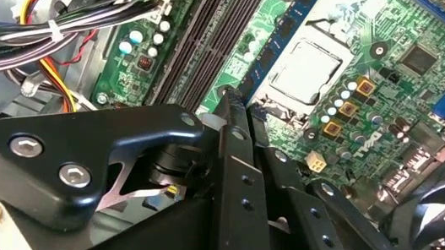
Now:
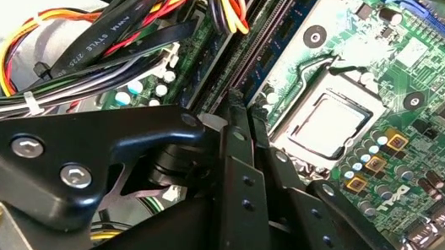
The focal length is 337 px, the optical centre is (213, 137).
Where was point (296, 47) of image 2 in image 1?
[272, 1]
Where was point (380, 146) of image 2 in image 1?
[351, 92]
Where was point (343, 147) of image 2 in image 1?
[318, 93]
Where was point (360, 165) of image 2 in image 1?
[334, 109]
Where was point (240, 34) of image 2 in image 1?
out of view
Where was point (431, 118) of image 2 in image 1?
[396, 66]
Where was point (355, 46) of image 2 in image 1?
out of view
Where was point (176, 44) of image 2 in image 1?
out of view
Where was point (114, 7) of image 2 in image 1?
out of view
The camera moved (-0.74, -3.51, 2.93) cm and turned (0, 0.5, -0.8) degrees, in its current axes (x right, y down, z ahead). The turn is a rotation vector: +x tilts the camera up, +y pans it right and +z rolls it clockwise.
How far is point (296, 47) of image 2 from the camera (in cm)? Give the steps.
In image 1: (272, 1)
Lens distortion: small
Corrected for the turn = (272, 1) rotated by (0, -0.5, 0.8) degrees = (271, 2)
Parallax in y = 2 - 47 = -45 px
Pixels from centre = 2 - 137 = -135 px
Depth = (focal length × move down - pixels from centre × move ahead) / parallax = (337 × (-3.51) - (-135) × 2.93) / (-45) = (-1182.87 - (-395.55)) / (-45) = -787.32 / (-45) = 17.5 cm
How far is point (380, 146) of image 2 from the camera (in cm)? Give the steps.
In image 1: (351, 92)
Lens distortion: small
Corrected for the turn = (351, 92) rotated by (0, -0.5, 0.8) degrees = (348, 94)
Parallax in y = 94 - 146 = -52 px
Pixels from centre = 94 - 137 = -43 px
Depth = (focal length × move down - pixels from centre × move ahead) / parallax = (337 × (-3.51) - (-43) × 2.93) / (-52) = (-1182.87 - (-125.99)) / (-52) = -1056.88 / (-52) = 20.3 cm
